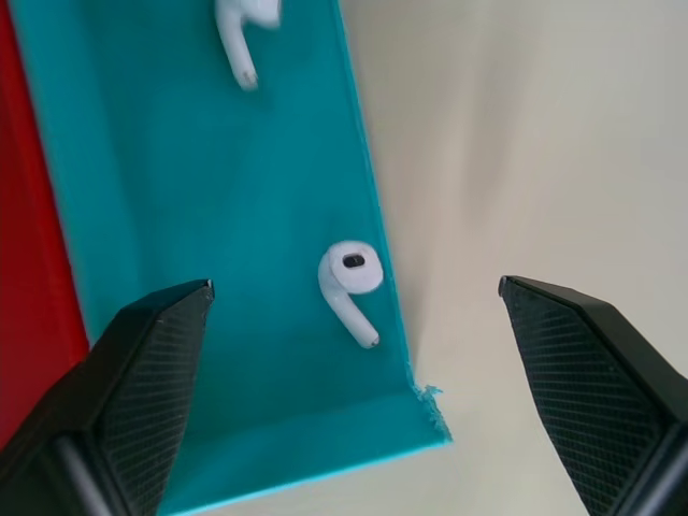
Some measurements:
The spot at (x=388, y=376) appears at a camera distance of 15 centimeters.
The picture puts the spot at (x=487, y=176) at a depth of 16 centimeters.
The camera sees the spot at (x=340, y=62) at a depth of 15 centimeters.
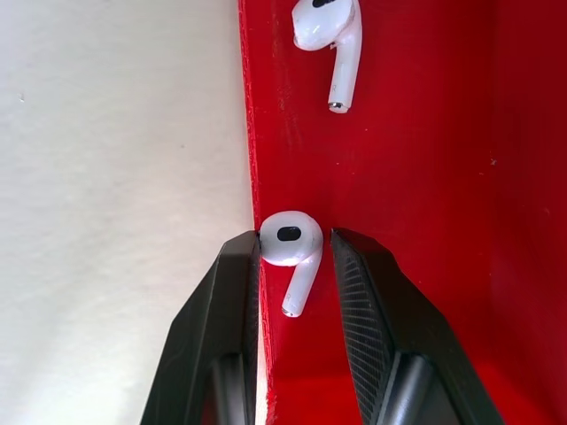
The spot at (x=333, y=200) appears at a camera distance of 11 centimeters.
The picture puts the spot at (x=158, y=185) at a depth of 12 centimeters.
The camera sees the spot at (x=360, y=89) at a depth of 10 centimeters.
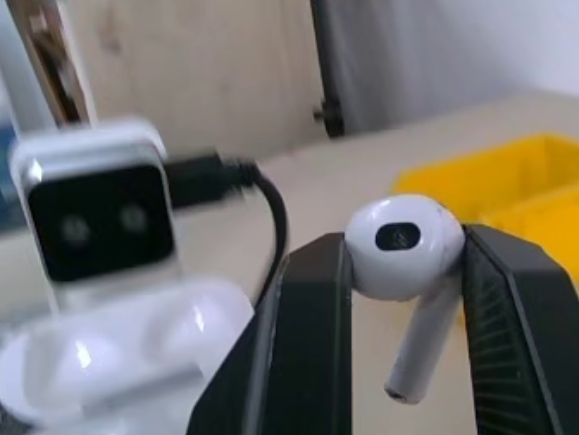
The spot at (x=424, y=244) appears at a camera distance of 10 centimeters.
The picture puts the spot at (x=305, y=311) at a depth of 7 centimeters.
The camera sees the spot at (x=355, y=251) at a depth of 10 centimeters.
